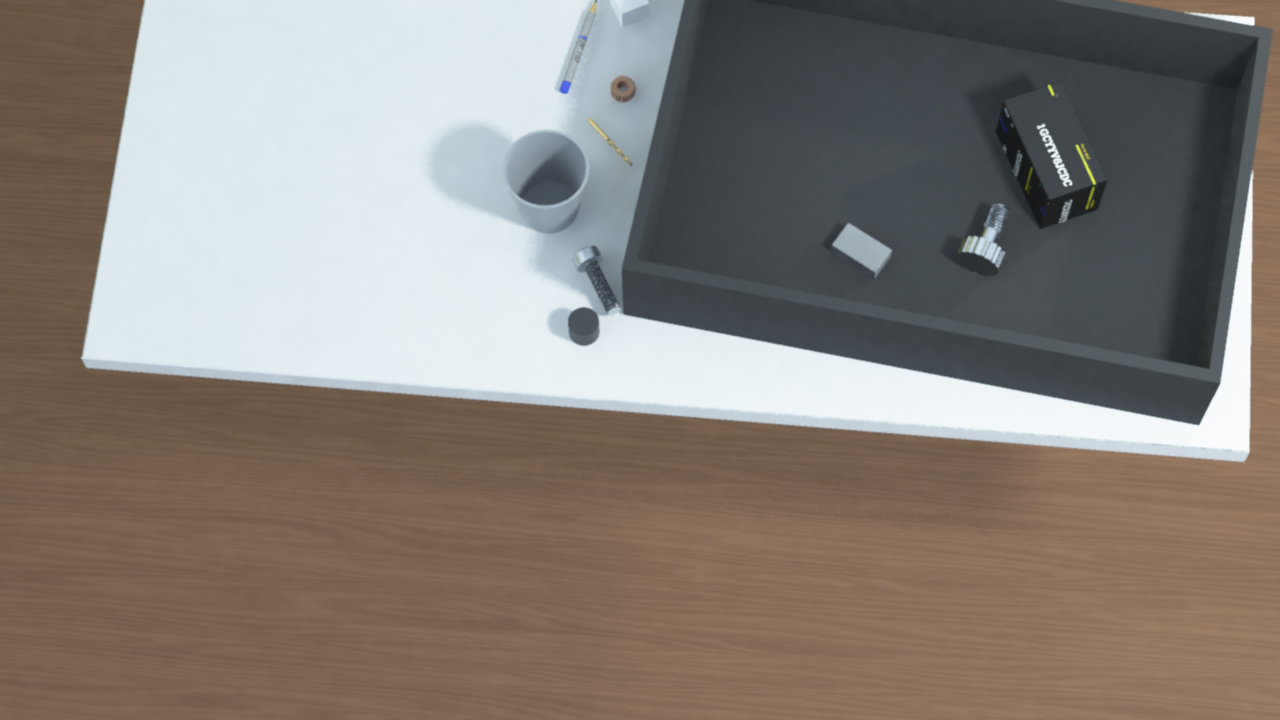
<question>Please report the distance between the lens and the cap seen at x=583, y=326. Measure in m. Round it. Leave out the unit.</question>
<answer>2.9</answer>
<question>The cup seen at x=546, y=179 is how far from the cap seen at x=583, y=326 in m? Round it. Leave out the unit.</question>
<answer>0.2</answer>
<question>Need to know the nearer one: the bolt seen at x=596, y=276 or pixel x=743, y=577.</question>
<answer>bolt seen at x=596, y=276</answer>
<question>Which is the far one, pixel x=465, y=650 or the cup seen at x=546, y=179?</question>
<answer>pixel x=465, y=650</answer>
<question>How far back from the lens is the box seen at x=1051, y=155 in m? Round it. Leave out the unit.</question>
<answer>2.9</answer>
